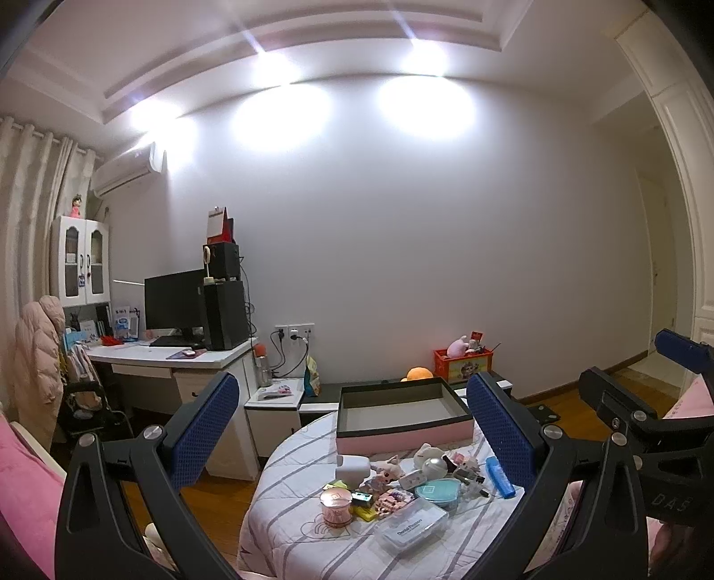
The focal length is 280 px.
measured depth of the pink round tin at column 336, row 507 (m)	0.287
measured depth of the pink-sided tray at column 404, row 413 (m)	0.630
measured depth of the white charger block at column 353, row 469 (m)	0.357
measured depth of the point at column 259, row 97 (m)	1.612
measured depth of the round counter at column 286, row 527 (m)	0.281
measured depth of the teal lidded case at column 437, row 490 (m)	0.316
